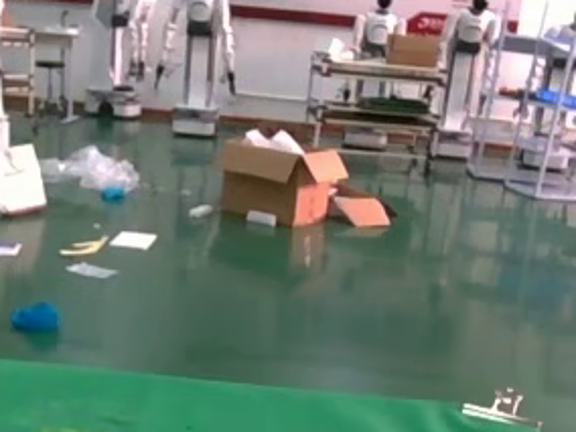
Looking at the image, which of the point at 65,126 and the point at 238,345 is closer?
the point at 238,345

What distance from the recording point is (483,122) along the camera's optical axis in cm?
653.4

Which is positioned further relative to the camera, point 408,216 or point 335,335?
point 408,216

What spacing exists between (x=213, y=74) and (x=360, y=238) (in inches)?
106.71

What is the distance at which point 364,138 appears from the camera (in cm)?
656.1

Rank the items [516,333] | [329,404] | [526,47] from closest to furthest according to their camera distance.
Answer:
1. [329,404]
2. [516,333]
3. [526,47]

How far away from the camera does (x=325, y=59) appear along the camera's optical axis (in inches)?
247.38

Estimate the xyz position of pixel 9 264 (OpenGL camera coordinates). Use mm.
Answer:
(-1190, -208, -3343)

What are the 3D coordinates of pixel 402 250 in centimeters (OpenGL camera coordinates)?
(60.7, -19.1, -428.0)

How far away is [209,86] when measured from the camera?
6637 mm

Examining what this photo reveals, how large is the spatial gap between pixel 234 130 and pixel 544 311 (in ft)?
11.868

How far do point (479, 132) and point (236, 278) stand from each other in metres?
3.634

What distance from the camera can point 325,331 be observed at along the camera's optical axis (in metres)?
3.044

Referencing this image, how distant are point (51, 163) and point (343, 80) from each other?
2547 millimetres

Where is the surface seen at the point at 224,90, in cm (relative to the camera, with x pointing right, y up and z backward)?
(-53.2, 102.0, -669.0)

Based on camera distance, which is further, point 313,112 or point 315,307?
point 313,112

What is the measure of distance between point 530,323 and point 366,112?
3.141 metres

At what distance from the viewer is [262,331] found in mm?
2964

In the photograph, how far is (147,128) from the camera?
6728mm

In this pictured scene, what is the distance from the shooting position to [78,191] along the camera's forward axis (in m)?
4.667

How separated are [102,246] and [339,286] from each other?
1.124 meters

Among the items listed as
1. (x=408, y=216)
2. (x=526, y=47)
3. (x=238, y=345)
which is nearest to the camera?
(x=238, y=345)

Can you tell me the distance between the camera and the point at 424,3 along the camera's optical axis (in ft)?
21.516
